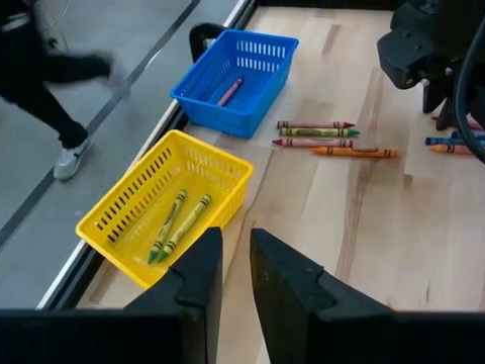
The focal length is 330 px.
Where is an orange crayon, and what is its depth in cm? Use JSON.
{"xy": [326, 151], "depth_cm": 37.9}
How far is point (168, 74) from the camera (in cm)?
193.4
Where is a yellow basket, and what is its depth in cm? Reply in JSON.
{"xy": [185, 165], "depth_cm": 39.1}
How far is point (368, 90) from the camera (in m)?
0.428
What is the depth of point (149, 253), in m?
0.345
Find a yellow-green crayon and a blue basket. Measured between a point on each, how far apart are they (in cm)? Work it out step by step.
Yellow-green crayon: at (205, 201), depth ≈ 36.2 cm
Blue basket: at (248, 55), depth ≈ 47.7 cm
Difference across the image ≈ 21.7 cm
Depth difference = 47.7 - 36.2 = 11.5 cm
Straight-line distance = √(difference across the image² + depth difference²) = √(21.7² + 11.5²) = 24.6 cm
